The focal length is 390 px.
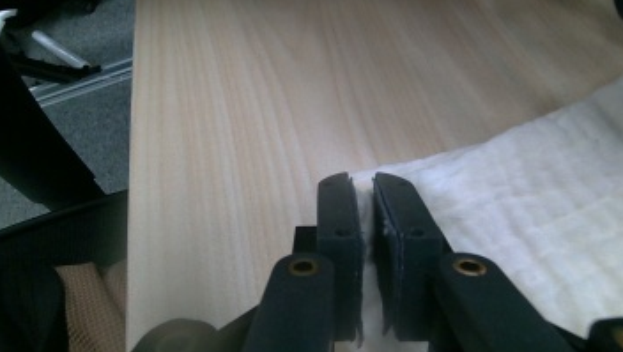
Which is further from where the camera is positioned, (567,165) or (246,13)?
(246,13)

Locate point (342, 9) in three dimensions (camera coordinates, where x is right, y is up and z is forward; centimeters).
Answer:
(1.4, 7.2, 16.8)

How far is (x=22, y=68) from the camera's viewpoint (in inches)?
45.72

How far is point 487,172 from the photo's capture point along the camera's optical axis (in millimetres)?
117

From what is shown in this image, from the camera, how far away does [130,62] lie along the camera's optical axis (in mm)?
1225

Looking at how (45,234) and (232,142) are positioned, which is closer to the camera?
(232,142)

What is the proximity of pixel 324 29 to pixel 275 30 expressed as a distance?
0.072 ft

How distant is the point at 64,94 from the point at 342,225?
139.0 centimetres

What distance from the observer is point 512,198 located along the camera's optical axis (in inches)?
4.41

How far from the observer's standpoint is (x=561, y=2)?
0.147 meters

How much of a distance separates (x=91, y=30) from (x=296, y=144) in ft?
4.963

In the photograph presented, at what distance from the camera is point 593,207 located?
0.106 metres

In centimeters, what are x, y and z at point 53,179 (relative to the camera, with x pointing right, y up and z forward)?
(-22.9, -0.3, 35.1)

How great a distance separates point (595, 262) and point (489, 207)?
0.033 m

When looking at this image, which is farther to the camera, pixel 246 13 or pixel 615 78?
pixel 246 13

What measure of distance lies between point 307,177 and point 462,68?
0.071 meters

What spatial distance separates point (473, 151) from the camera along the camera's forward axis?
4.77 inches

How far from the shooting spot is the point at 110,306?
0.214m

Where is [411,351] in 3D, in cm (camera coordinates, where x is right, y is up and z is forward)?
(2.1, -3.7, 8.0)

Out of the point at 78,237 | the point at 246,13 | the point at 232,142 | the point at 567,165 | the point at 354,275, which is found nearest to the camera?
the point at 354,275

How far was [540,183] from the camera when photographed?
11.3 centimetres

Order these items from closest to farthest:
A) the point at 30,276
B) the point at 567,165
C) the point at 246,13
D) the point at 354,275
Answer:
the point at 354,275 < the point at 567,165 < the point at 246,13 < the point at 30,276

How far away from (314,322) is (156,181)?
102 millimetres
